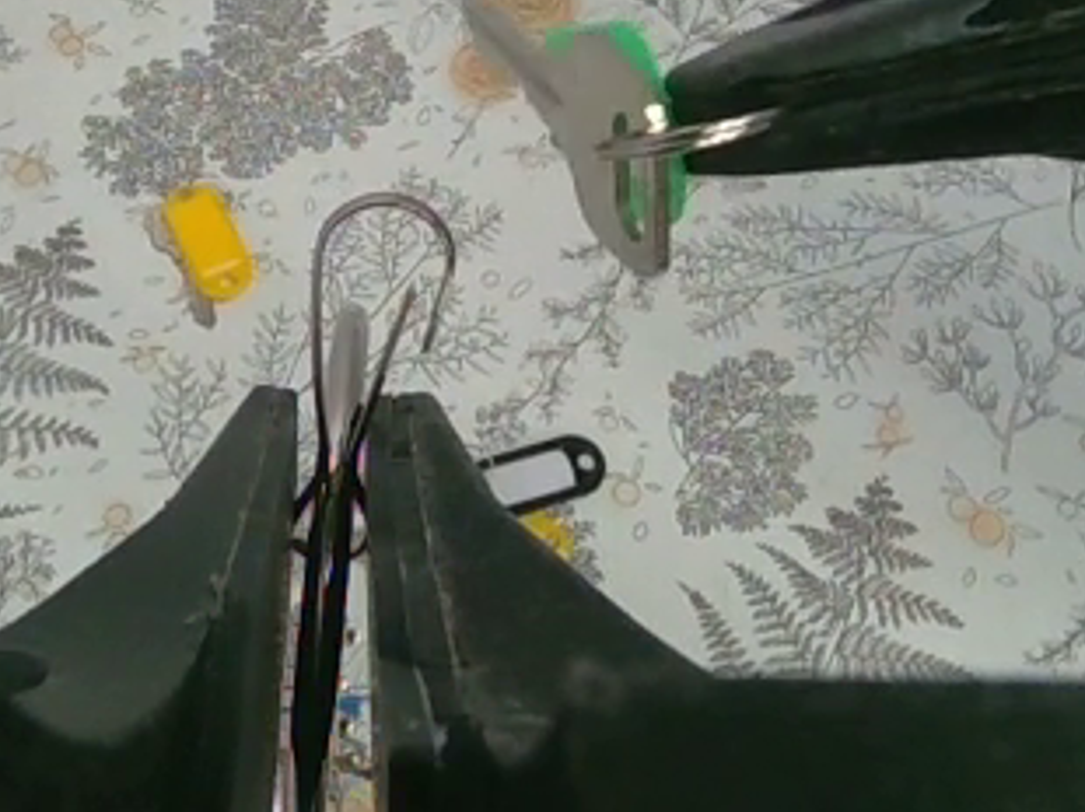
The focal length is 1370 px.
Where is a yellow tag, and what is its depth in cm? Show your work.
Pixel: (208, 243)
Edges: (182, 186), (232, 298)
Size in pixels = √((232 - 182)² + (298 - 186)²) = 123 px
Real size ≈ 4.7 cm
Distance = focal length × real size / size in pixels = 1370 × 4.7 / 123 = 52.3 cm
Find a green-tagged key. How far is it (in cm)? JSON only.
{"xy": [624, 117], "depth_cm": 13.2}
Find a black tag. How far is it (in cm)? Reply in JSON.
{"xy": [544, 467], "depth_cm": 46.1}
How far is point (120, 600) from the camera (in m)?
0.086
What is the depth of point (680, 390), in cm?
47.7
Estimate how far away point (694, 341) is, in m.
0.487
